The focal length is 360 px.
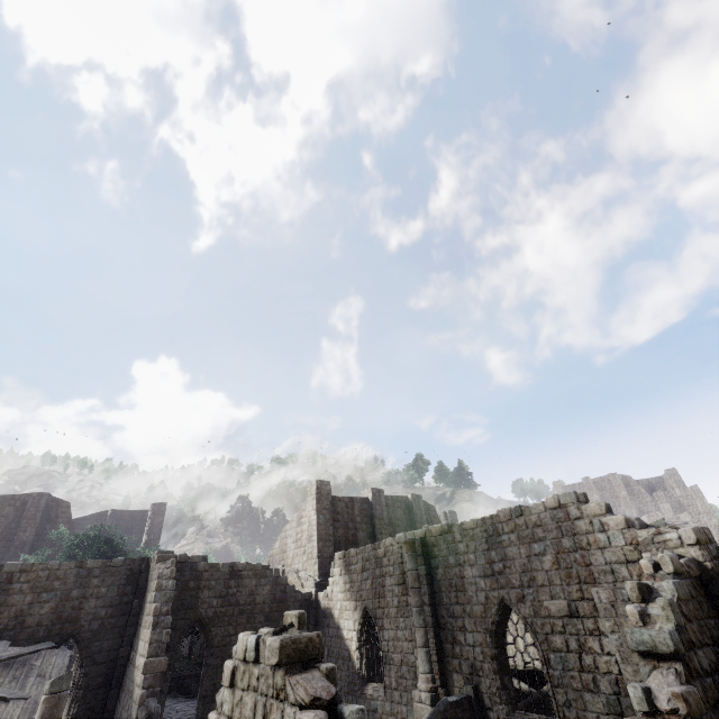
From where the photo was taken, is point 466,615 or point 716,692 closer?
point 716,692

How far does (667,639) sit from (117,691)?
20443 millimetres

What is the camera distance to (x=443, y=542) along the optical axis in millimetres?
15359

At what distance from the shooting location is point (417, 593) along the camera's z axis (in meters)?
15.1

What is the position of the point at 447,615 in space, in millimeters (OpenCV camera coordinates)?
(3500, 10142, 14266)

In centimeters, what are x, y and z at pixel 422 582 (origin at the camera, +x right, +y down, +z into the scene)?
(269, 945, 1523)

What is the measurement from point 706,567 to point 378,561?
13.2 meters

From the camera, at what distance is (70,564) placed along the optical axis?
55.2 feet

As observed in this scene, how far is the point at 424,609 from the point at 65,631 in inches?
614

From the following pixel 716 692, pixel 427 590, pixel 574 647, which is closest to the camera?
pixel 716 692

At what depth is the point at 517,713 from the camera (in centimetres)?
1147

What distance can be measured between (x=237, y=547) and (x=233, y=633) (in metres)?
67.2

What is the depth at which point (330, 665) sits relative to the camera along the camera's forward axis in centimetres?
551

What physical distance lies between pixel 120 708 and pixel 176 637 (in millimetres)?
3554

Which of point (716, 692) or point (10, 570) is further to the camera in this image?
point (10, 570)

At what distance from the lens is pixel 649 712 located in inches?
248

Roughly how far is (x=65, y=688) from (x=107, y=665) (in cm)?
1000

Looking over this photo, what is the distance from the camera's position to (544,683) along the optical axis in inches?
763

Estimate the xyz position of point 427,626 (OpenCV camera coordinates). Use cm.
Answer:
(274, 1076, 1449)

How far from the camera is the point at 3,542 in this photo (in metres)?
31.1

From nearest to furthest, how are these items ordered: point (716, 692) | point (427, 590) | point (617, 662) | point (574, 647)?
point (716, 692)
point (617, 662)
point (574, 647)
point (427, 590)

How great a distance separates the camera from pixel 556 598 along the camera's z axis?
1126 centimetres

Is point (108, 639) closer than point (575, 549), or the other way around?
point (575, 549)
